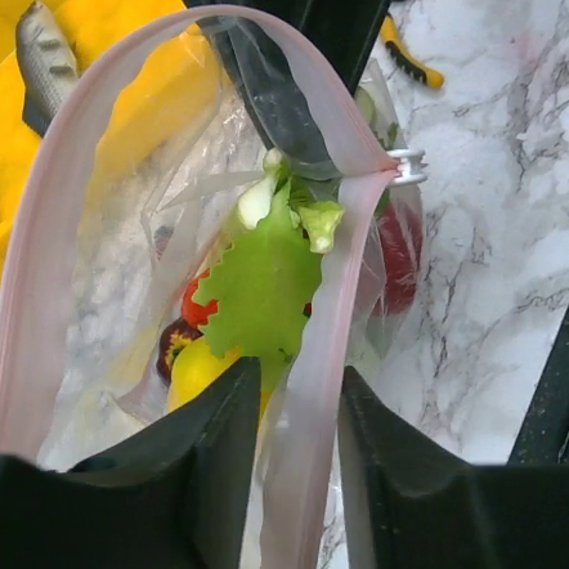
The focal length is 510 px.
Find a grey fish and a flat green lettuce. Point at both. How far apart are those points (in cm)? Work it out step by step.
Grey fish: pixel (45, 58), depth ≈ 47.0 cm
Flat green lettuce: pixel (261, 283), depth ≈ 16.4 cm
Offset in the image plane ≈ 33.2 cm
Depth offset = 47.0 - 16.4 = 30.6 cm
Distance = √(offset in the image plane² + depth offset²) = √(33.2² + 30.6²) = 45.2 cm
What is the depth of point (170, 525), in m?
0.062
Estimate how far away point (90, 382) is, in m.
0.449
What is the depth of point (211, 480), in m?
0.084
